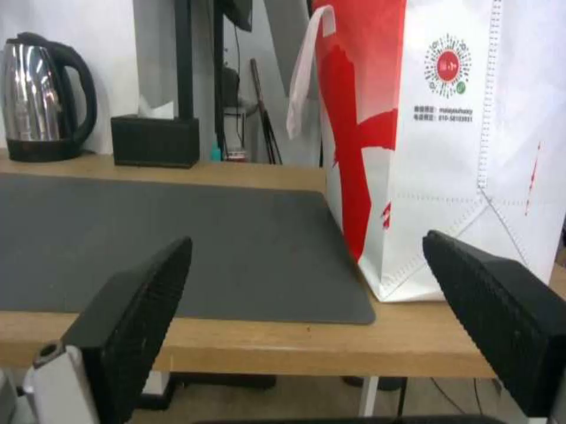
The spot at pixel column 72, row 195 is how far from the camera, in cm? Just the number.
=> 55.3
Let me know the depth of the spot at pixel column 227, row 248. Measure in cm. Just the number.
=> 40.6
Could you estimate how much farther the spot at pixel column 260, row 147 is from the camera than the spot at pixel column 384, row 354, in cm? Just the number.
=> 260.6
If you stretched a string from the spot at pixel column 227, row 248 straight to the spot at pixel column 389, row 174, how long would it be, in cm? Just the number.
=> 22.8
